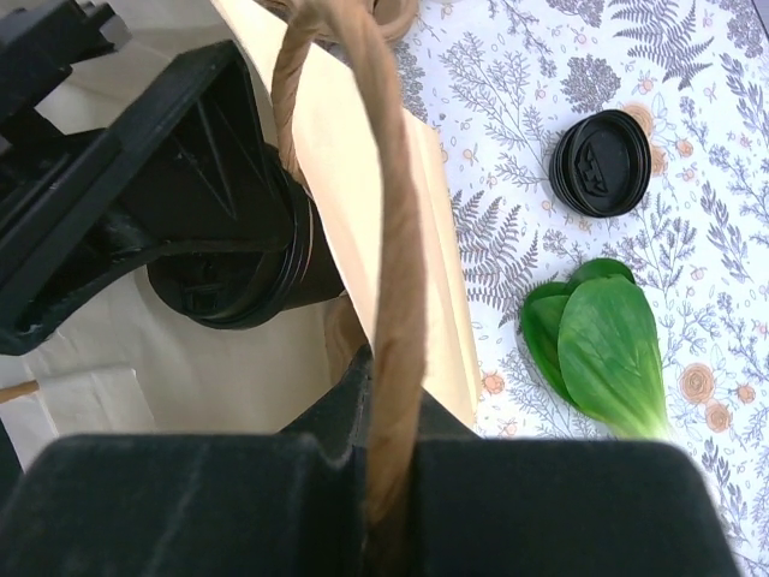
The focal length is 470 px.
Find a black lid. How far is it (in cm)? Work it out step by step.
Location: (602, 159)
Opposite edges: (554, 191), (648, 144)
Span in pixels = √((648 - 554)² + (191 - 144)²) = 105 px
Real span ≈ 9.8 cm
Depth = focal length · real span / span in pixels = 470 · 9.8 / 105 = 43.9 cm
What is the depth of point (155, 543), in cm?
2.9
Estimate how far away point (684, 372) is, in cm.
45.7
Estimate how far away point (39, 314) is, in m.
0.092
